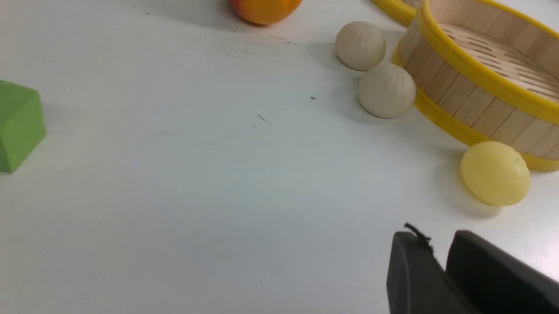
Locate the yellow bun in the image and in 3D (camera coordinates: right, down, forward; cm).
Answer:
[495, 173], at (16.0, 0.9, 29.7)

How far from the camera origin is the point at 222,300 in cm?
20.2

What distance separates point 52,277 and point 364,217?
0.184m

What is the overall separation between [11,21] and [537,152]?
1.476 feet

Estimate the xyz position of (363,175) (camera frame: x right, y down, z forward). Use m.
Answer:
(0.061, 0.011, 0.296)

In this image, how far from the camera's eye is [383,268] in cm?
24.4

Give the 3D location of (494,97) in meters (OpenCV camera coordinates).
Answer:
(0.179, -0.055, 0.334)

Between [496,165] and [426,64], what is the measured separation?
123 millimetres

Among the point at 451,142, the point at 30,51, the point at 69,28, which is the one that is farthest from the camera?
the point at 451,142

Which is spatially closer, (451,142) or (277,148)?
(277,148)

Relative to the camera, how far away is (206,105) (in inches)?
11.81

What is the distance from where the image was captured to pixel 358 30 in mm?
383

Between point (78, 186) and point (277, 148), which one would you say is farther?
point (277, 148)

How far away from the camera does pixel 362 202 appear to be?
0.909ft

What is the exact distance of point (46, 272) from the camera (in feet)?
0.615

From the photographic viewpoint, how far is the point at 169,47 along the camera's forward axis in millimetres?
335

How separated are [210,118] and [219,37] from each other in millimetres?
115

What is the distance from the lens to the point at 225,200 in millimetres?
245
